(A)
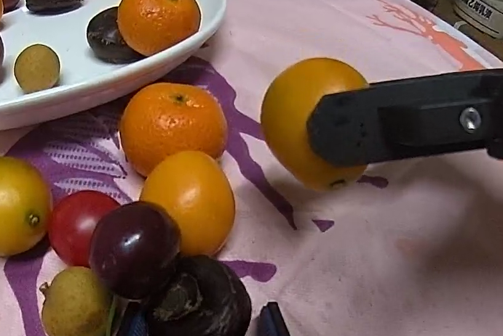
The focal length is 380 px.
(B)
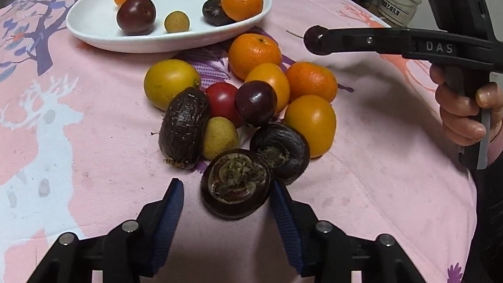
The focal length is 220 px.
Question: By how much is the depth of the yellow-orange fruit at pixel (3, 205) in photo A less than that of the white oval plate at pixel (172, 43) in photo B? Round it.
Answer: 5 cm

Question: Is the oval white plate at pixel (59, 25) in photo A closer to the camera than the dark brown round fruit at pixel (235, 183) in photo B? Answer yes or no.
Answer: no

